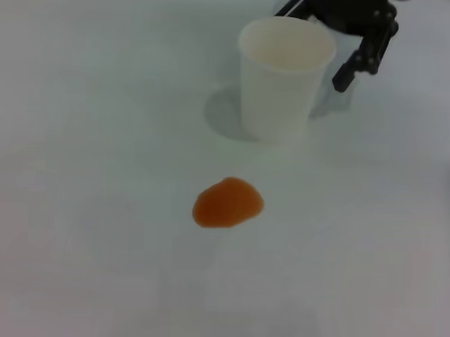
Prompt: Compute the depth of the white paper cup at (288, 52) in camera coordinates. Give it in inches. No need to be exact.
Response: From where the picture was taken, the white paper cup at (288, 52) is about 17 inches away.

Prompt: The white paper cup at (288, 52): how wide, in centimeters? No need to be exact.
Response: The width across the white paper cup at (288, 52) works out to 6 centimeters.

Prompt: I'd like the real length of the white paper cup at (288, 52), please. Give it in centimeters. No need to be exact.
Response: The longest measurement of the white paper cup at (288, 52) is around 10 centimeters.

